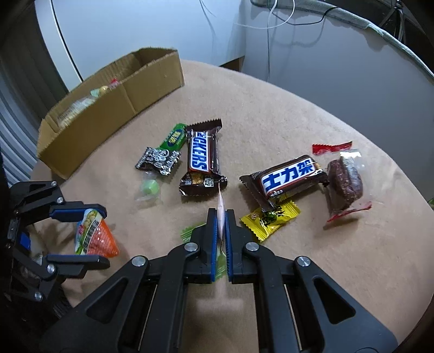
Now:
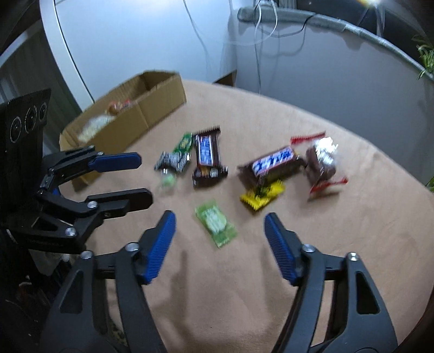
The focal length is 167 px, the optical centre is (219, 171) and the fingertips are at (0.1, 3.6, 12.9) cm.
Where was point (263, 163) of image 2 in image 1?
[276, 178]
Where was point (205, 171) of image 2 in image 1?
[198, 178]
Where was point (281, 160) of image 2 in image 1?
[299, 175]
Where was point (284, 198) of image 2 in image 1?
[296, 224]
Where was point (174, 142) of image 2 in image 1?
[163, 136]
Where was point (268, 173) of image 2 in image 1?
[282, 191]
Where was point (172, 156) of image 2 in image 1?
[157, 154]
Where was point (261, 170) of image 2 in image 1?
[273, 187]
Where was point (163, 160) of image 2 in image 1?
[146, 158]
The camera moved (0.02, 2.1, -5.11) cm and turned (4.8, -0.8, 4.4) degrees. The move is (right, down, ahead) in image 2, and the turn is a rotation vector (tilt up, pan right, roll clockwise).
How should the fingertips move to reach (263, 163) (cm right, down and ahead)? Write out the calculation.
Match in image 1: (276, 178)
Lens distortion: small
Corrected for the turn = (276, 178) rotated by (-4.8, 0.8, -4.4) degrees = (280, 188)
Shift in y = 188 - 163 = 25 px
Pixels from centre = 188 - 171 = 17 px
Depth = (focal length * move down - pixels from centre * move ahead) / shift = (167 * 2.1 - 17 * (-5.11)) / 25 = (350.7 - (-86.87)) / 25 = 437.57 / 25 = 17.5 cm
Right of the camera ≈ 4.8 cm
Down from the camera ≈ -0.8 cm
From the fingertips = (right, down, depth) - fingertips = (4.8, -0.8, 17.5) - (0.1, 3.6, 12.9) = (4.7, -4.4, 4.6) cm
Is that point where the fingertips would close? no
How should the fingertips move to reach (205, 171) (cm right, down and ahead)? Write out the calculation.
Match in image 1: (198, 178)
Lens distortion: small
Corrected for the turn = (198, 178) rotated by (-4.8, 0.8, -4.4) degrees = (201, 194)
Shift in y = 194 - 171 = 23 px
Pixels from centre = 194 - 171 = 23 px
Depth = (focal length * move down - pixels from centre * move ahead) / shift = (167 * 2.1 - 23 * (-5.11)) / 23 = (350.7 - (-117.53)) / 23 = 468.23 / 23 = 20.4 cm
Right of the camera = (x - centre x) * depth / focal length = (205 - 219) * 20.4 / 167 = -1.7 cm
Down from the camera = (y - centre y) * depth / focal length = (171 - 171) * 20.4 / 167 = 0.0 cm
From the fingertips = (right, down, depth) - fingertips = (-1.7, 0.0, 20.4) - (0.1, 3.6, 12.9) = (-1.8, -3.6, 7.5) cm
Is that point where the fingertips would close? no
